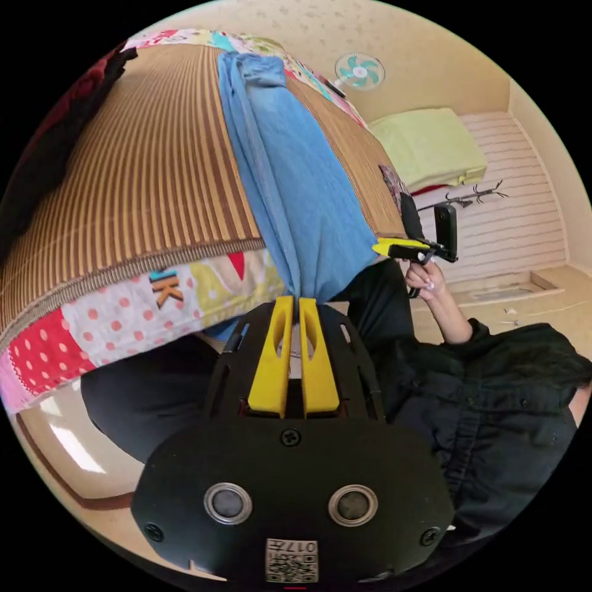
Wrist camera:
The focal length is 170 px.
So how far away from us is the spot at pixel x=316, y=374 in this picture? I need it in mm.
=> 73 millimetres
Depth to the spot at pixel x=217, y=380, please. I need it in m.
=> 0.068 metres
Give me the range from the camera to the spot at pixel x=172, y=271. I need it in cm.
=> 12.7 centimetres
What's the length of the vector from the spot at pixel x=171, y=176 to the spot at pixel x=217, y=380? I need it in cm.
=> 19.6 centimetres
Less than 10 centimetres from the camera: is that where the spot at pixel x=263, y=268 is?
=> no
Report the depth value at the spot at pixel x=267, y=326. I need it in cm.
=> 9.8 centimetres
